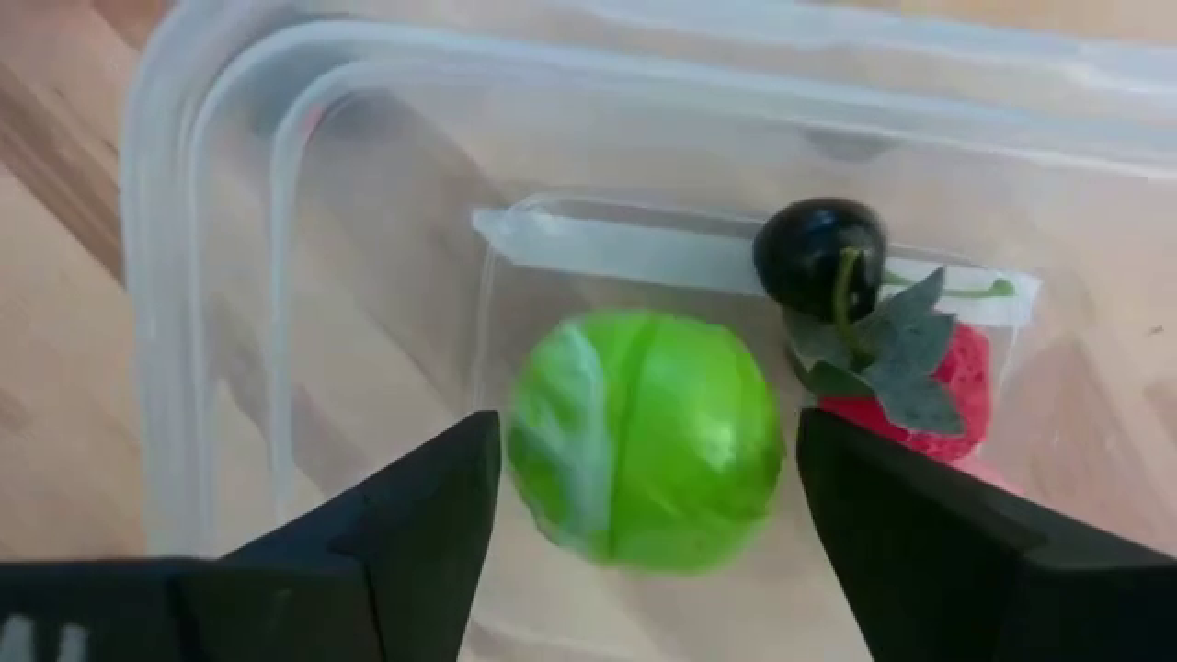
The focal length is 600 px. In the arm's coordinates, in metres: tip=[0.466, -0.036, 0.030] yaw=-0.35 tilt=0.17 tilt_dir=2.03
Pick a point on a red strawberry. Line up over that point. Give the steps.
Red strawberry: pixel (962, 374)
Going straight down, the gripper lands at: (652, 434)
Error right in the picture ≈ 0.055 m
Error up in the picture ≈ 0.012 m
Picture right, in the arm's axes = (cos(yaw), sin(yaw)) = (cos(-0.35), sin(-0.35)) = (0.939, -0.343)
Picture up, in the arm's axes = (-sin(yaw), cos(yaw)) = (0.343, 0.939)
Move = error right × picture right + error up × picture up = 0.055 × (0.939, -0.343) + 0.012 × (0.343, 0.939) = (0.056, -0.008) m
New position = tip + move = (0.466, -0.036) + (0.056, -0.008) = (0.522, -0.044) m
Length of the move = √(0.056² + (-0.008)²) = 0.057 m
Lined up before moving (within 0.02 m)? 0.057 ≥ 0.02, so no
